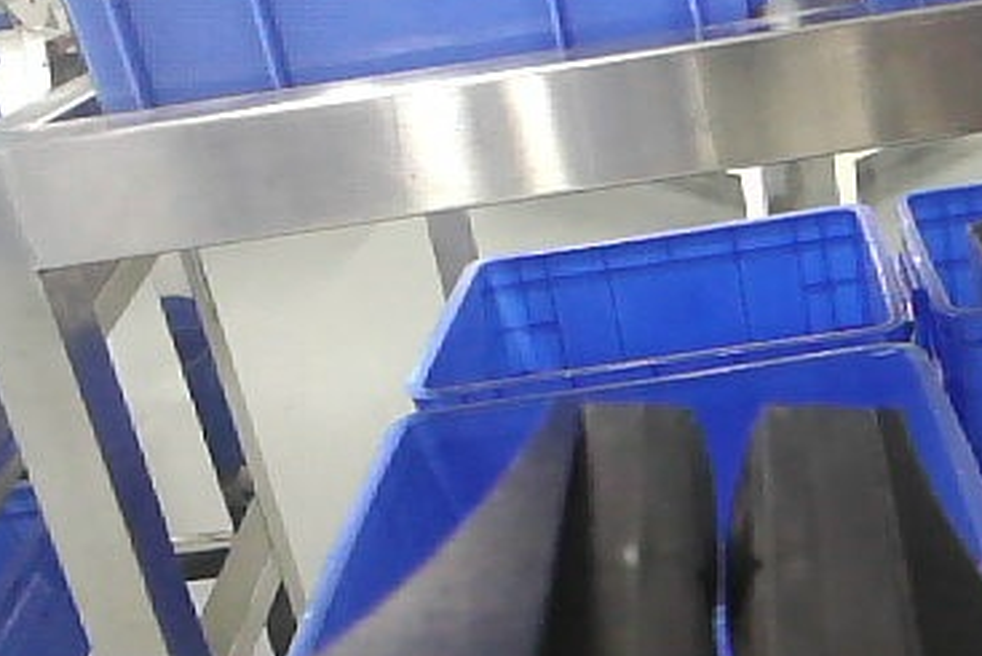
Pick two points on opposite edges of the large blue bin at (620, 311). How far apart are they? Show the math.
Actual size ≈ 42.2 cm
Edges: (435, 339), (896, 270)
Size in pixels = √((896 - 435)² + (339 - 270)²) = 466 px
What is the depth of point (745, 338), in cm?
138.5
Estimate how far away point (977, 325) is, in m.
1.077
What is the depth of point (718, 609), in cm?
9.6
